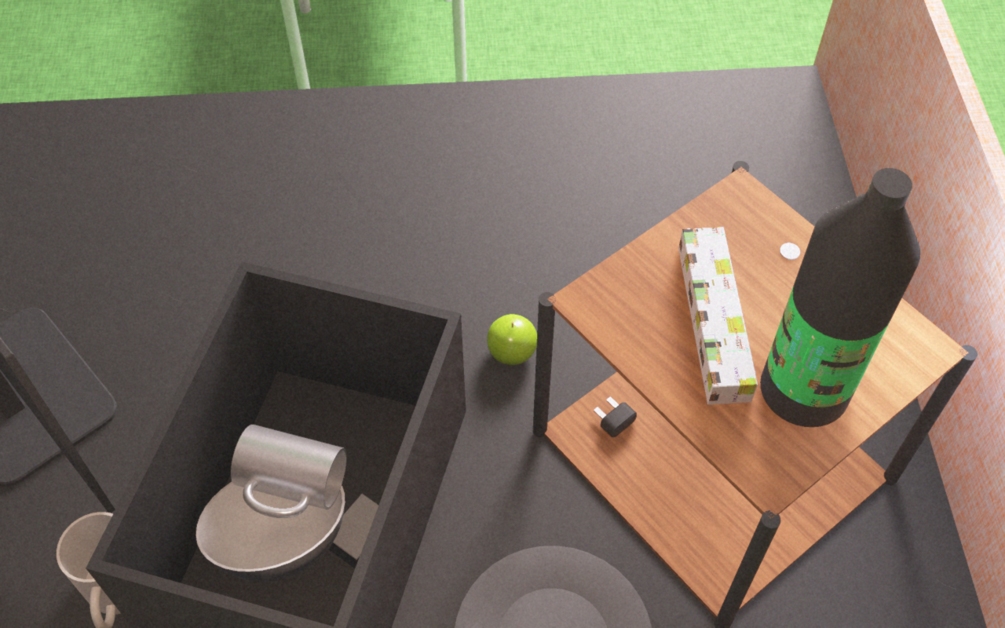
**Question:** Who is nearer to the camera, the coin located at 790,251 or the bottle located at 842,303?
**Answer:** the bottle

**Question:** Pick the nearer of point 750,489 and the charger located at 616,418.
**Answer:** point 750,489

**Question:** Which of these is closer to the viewer: point 542,586 or point 798,437?
**Answer:** point 798,437

